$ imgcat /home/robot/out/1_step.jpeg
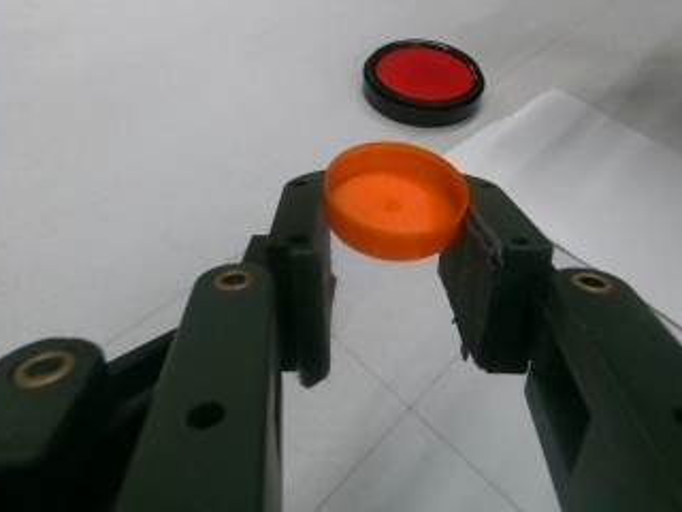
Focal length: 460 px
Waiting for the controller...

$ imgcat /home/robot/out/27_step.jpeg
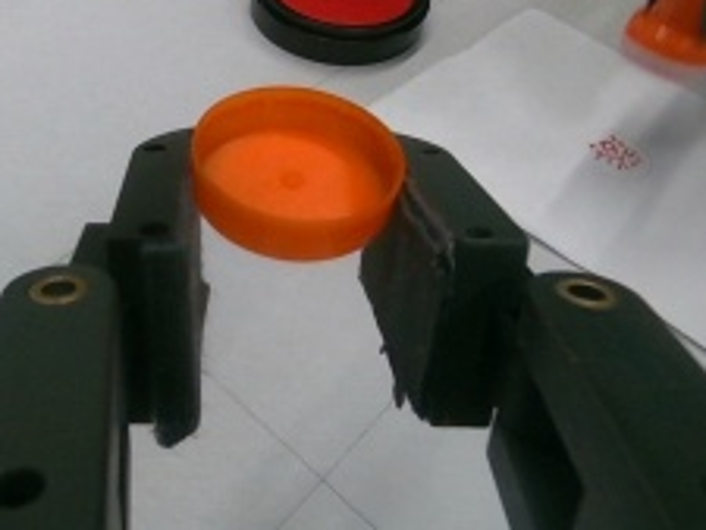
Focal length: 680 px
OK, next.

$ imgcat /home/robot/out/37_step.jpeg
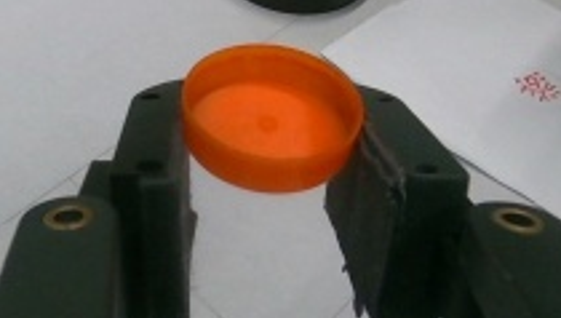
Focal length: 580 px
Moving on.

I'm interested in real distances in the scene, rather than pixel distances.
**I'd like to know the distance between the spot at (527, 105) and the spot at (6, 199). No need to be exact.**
Approximately 0.19 meters.

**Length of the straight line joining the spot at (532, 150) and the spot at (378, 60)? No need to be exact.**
Approximately 0.07 meters.

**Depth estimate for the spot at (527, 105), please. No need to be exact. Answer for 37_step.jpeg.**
Approximately 0.23 meters.

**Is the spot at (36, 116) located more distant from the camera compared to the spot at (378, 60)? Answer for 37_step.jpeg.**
No.

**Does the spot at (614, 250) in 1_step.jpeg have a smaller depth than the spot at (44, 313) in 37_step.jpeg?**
No.

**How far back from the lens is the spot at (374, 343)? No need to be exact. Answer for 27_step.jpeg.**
Approximately 0.19 meters.

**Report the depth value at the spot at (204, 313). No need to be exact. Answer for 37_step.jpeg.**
Approximately 0.16 meters.

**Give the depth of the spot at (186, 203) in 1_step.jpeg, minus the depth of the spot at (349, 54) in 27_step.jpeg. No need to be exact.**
-0.04 meters.

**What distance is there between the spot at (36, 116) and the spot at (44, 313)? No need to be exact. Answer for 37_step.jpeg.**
Approximately 0.16 meters.

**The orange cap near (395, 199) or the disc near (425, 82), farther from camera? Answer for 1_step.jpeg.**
The disc.

